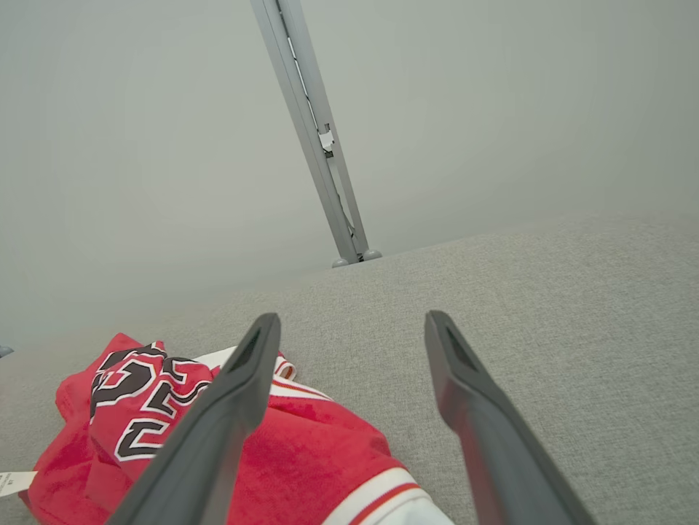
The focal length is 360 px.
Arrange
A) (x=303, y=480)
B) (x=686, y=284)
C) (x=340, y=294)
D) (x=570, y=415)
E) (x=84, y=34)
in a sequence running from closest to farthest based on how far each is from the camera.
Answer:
(x=303, y=480), (x=570, y=415), (x=686, y=284), (x=340, y=294), (x=84, y=34)

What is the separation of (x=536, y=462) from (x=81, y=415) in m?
0.334

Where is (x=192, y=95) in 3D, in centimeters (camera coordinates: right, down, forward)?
(-27.6, -29.2, 64.8)

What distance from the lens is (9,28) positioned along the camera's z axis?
1.963ft

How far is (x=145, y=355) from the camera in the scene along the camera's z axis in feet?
0.819

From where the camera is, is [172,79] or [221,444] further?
[172,79]

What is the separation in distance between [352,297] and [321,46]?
0.457 m

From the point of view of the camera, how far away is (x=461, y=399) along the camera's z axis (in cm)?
7.8

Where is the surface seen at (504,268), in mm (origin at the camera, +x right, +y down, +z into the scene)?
(159, 7, 366)

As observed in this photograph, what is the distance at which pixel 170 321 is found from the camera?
0.480m

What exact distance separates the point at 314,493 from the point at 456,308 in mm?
211

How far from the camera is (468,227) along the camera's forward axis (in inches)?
29.47

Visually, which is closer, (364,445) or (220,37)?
(364,445)

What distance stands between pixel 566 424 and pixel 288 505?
0.167 meters

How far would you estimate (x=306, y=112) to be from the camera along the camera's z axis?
26.06 inches

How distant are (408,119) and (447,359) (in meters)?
0.644

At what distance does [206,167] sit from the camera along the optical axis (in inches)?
27.68

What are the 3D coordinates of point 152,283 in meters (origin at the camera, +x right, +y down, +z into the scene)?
(-0.460, 0.049, 0.830)

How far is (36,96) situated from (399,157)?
0.670 metres

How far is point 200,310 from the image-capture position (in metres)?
0.482

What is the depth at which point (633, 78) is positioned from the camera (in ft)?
1.975

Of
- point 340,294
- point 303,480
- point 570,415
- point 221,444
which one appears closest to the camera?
point 221,444
